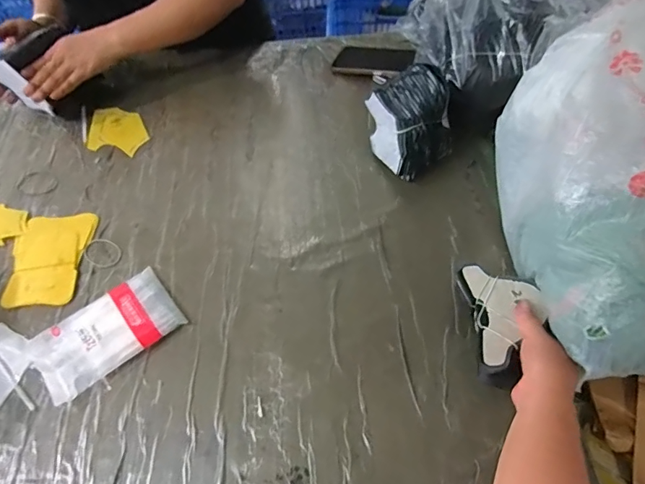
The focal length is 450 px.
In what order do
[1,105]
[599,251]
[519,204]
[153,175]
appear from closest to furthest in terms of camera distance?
[599,251]
[519,204]
[153,175]
[1,105]

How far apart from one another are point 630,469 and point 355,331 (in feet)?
1.195

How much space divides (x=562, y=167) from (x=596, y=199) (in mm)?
50

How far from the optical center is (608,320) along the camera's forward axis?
39.5 cm

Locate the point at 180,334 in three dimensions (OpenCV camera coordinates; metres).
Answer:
(-0.190, 0.125, 0.630)

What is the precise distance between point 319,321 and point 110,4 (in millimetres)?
671

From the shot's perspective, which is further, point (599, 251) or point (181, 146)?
point (181, 146)

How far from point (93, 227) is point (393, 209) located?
0.475m

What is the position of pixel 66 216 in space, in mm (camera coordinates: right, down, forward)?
(-411, -41, 761)

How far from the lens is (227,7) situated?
34.04 inches

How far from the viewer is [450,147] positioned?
0.740 m

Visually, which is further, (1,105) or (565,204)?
(1,105)

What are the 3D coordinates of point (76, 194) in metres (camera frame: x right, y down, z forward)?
(-0.407, -0.079, 0.785)

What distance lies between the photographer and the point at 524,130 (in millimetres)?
500

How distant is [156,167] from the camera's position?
0.805 metres

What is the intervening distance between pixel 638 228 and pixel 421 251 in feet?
1.016

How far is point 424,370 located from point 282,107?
1.802ft

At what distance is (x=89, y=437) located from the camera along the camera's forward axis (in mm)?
565

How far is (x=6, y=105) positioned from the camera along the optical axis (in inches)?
34.66

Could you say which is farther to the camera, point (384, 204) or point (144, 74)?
point (144, 74)

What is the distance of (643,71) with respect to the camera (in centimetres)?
40.7

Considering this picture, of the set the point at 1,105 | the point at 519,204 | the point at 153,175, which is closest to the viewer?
the point at 519,204

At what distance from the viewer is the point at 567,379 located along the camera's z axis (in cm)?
41.3
